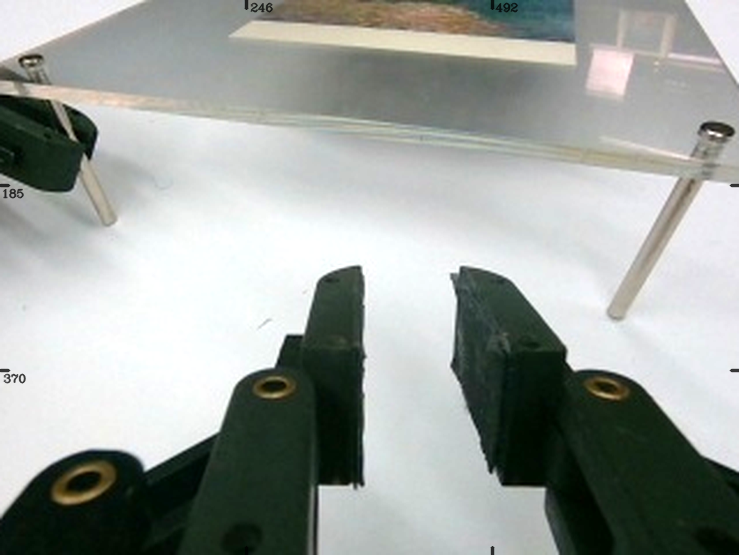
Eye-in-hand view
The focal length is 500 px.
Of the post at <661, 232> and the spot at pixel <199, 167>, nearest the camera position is the post at <661, 232>.
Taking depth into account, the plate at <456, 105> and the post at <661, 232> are 7 cm apart.
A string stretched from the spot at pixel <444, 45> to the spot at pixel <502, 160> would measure 7 cm.
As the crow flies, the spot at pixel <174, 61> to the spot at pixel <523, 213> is 15 cm.
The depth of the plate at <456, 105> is 15 cm.
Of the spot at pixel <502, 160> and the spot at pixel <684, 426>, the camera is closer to the spot at pixel <684, 426>.
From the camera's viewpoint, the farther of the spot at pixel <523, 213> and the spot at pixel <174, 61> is the spot at pixel <523, 213>.
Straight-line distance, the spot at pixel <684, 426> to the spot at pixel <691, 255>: 7 cm.
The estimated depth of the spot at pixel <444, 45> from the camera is 18 cm.
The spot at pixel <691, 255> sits 19 cm from the camera.
